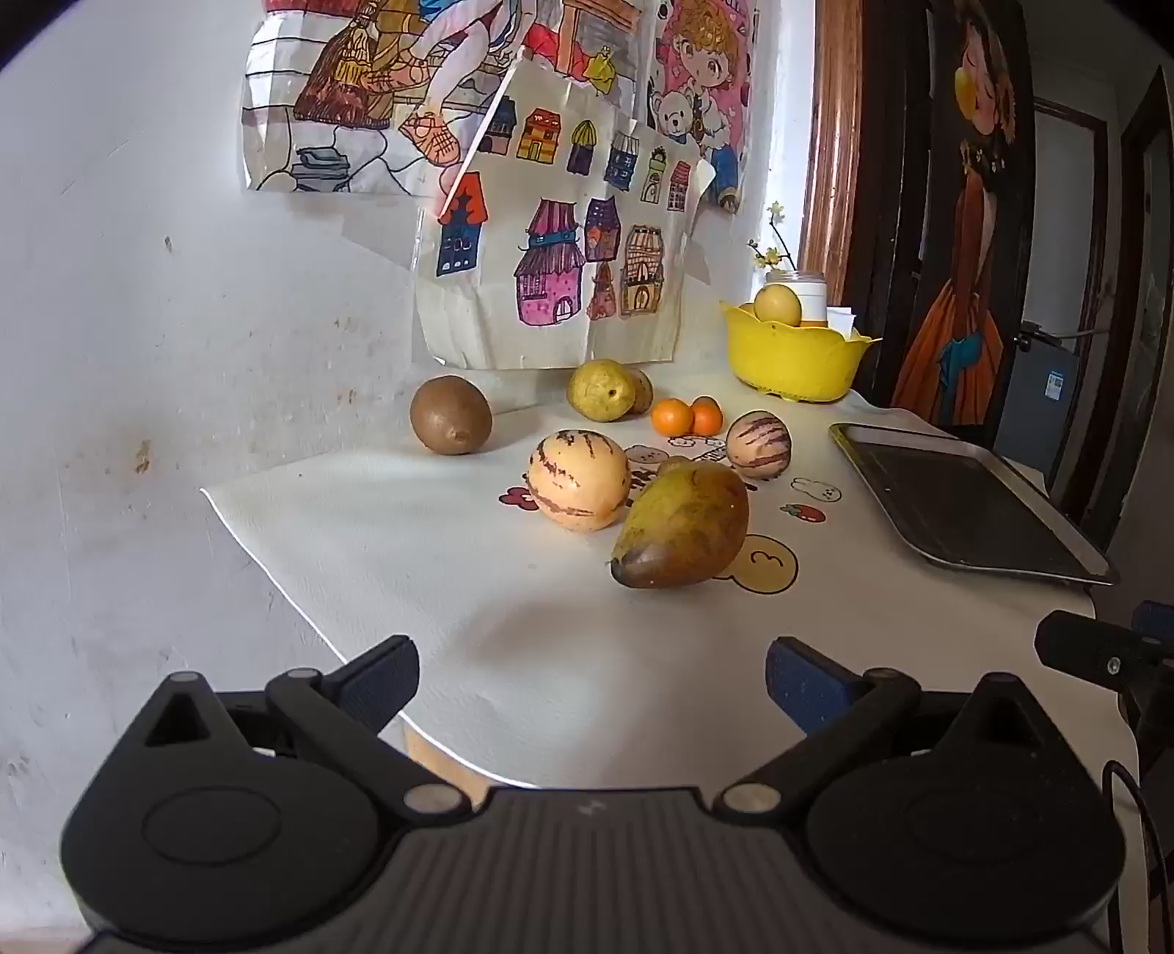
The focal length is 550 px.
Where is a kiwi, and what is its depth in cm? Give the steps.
Pixel: (450, 415)
Edges: (411, 422), (490, 409)
Size in the image = sqrt((490 - 411)^2 + (422 - 409)^2) = 80 px
Actual size: about 5.3 cm
Depth = focal length * actual size / size in the image = 550 * 5.3 / 80 = 36.4 cm
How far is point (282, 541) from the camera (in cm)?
24.0
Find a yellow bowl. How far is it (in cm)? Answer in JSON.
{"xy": [780, 359], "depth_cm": 60.4}
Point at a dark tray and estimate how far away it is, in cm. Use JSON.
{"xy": [960, 505], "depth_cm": 38.4}
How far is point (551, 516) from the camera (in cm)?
27.9
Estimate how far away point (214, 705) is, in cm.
6.9
